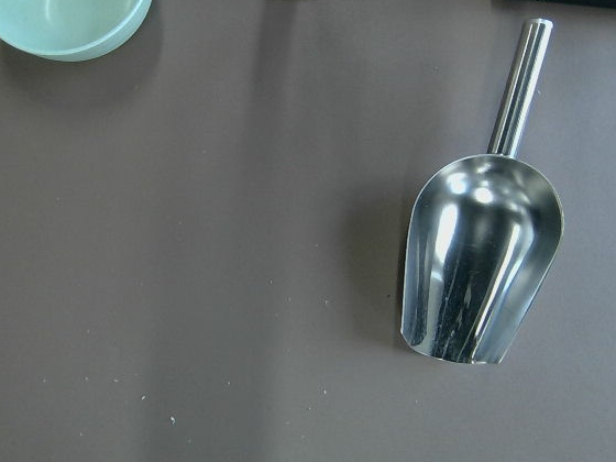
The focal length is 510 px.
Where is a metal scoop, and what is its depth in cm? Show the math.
Pixel: (486, 226)
Edge pixels: (445, 167), (562, 226)
Apparent size = √((562 − 445)² + (226 − 167)²) = 131 px
True size ≈ 8.3 cm
Distance from the camera = focal length × true size / apparent size = 510 × 8.3 / 131 = 32.3 cm
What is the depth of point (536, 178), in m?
0.329
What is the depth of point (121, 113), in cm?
40.5
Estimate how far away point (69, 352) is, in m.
0.385
